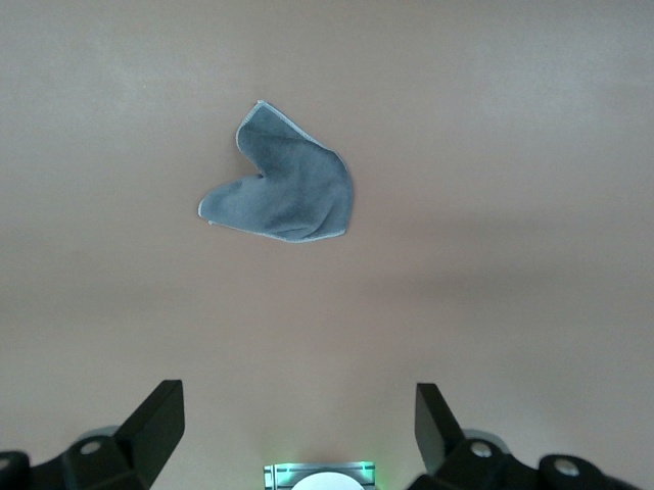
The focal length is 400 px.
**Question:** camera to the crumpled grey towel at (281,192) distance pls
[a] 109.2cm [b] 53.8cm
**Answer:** [b] 53.8cm

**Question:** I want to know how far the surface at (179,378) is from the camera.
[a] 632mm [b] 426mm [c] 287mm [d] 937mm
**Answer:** [a] 632mm

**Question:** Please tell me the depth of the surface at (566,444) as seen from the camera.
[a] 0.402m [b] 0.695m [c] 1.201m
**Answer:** [b] 0.695m

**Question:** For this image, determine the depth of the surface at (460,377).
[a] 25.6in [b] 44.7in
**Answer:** [a] 25.6in

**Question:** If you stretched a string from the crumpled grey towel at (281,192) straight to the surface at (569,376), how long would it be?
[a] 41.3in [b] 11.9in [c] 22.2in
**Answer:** [c] 22.2in

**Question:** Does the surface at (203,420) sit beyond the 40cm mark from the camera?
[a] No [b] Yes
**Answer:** [b] Yes

